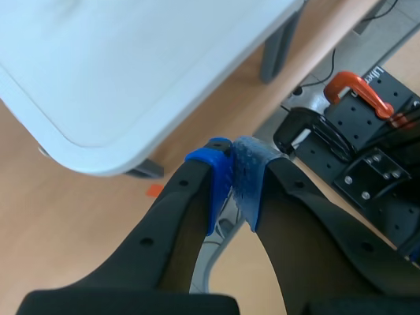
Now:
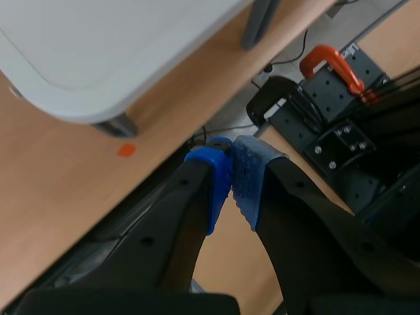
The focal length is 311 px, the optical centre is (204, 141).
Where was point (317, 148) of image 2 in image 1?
[348, 179]
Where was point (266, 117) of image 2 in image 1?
[293, 147]
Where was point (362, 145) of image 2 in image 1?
[395, 174]
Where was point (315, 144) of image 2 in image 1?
[345, 174]
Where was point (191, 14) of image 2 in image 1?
[200, 65]
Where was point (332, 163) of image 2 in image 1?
[365, 194]
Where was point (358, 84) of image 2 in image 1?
[387, 108]
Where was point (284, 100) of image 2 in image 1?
[309, 131]
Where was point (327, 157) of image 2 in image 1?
[359, 187]
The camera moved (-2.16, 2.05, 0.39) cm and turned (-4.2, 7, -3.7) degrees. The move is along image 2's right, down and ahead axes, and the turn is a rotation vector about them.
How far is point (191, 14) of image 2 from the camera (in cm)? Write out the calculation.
Match in image 1: (200, 65)
Lens distortion: small
With the camera's turn undone = (200, 65) rotated by (4.2, -7, 3.7) degrees = (167, 38)
Parallax in x = 167 - 191 = -24 px
Pixels from centre = 167 - 204 = -37 px
Depth = (focal length * move right - pixels from centre * move ahead) / parallax = (311 * (-2.16) - (-37) * 0.39) / (-24) = (-671.76 - (-14.43)) / (-24) = -657.33 / (-24) = 27.4 cm
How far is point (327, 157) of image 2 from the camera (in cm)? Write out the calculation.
Match in image 1: (359, 187)
Lens distortion: small
With the camera's turn undone = (359, 187) rotated by (4.2, -7, 3.7) degrees = (311, 170)
Parallax in x = 311 - 327 = -16 px
Pixels from centre = 311 - 204 = 107 px
Depth = (focal length * move right - pixels from centre * move ahead) / parallax = (311 * (-2.16) - 107 * 0.39) / (-16) = (-671.76 - 41.73) / (-16) = -713.49 / (-16) = 44.6 cm
